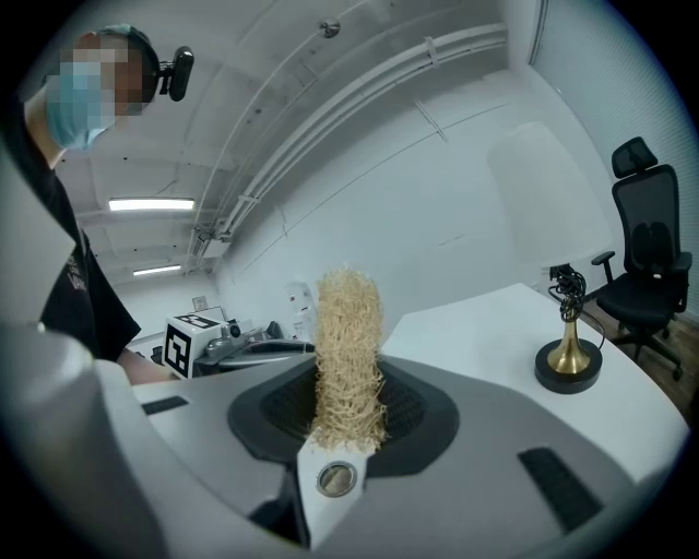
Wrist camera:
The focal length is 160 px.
From where the picture was taken, pixel <365, 429> is about 0.08 m away.
In the real scene, pixel <246, 309> and pixel <365, 429> are separated by 4.51 m, point to point.
Of pixel <197, 300> and pixel <200, 246>, the more remote from the camera is pixel <197, 300>.
Of pixel <404, 212> and pixel <246, 309>, the one nearer the lens is pixel <404, 212>.
Taking depth into account, pixel <200, 246> and pixel <426, 157> are 4.33 m apart.
From where the picture was taken, pixel <281, 250> is about 2.64 m away.
The camera is separated from pixel <426, 157> by 1.37 m.
